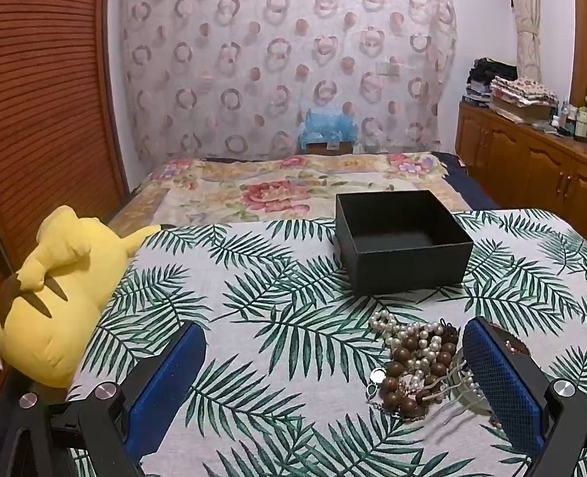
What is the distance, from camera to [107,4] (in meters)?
1.54

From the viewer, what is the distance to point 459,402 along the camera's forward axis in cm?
20.7

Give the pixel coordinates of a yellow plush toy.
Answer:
(55, 289)

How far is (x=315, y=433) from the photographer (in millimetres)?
205

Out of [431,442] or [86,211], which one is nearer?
[431,442]

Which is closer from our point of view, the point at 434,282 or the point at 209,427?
the point at 209,427

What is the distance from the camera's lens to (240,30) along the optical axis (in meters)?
1.75

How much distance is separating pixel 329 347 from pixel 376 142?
208.9 centimetres

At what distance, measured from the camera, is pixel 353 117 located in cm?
207.3

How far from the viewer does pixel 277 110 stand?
6.721 ft

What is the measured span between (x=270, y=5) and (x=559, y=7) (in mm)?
1912

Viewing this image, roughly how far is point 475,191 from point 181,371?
138.4cm

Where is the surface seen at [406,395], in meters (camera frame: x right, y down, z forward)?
(0.083, 0.121, 0.213)

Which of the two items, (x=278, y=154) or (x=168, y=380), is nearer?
(x=168, y=380)

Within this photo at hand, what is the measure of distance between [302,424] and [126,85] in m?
2.41

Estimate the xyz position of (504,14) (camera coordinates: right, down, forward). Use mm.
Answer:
(1489, -1673, 1538)

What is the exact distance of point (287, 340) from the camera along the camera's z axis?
28.3 centimetres

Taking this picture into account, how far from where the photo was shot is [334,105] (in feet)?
6.71
